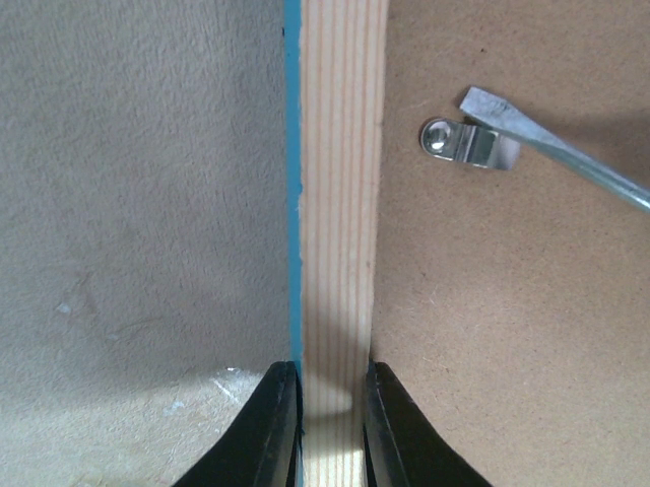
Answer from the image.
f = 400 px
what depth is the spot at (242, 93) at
approximately 0.080 m
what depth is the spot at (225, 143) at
approximately 0.083 m
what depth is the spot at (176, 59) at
approximately 0.076 m
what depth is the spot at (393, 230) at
approximately 0.089 m
